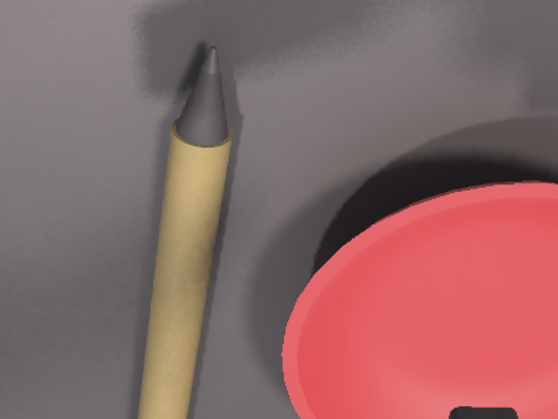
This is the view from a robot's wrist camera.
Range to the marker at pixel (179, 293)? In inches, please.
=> ~7.3 inches
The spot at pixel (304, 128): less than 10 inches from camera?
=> yes
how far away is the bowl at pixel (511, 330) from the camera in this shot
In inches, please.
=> ~7.9 inches
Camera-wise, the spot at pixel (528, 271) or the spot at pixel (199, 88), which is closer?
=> the spot at pixel (199, 88)
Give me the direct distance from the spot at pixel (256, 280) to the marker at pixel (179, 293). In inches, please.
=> ~0.8 inches
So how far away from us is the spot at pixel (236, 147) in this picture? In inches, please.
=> ~7.0 inches
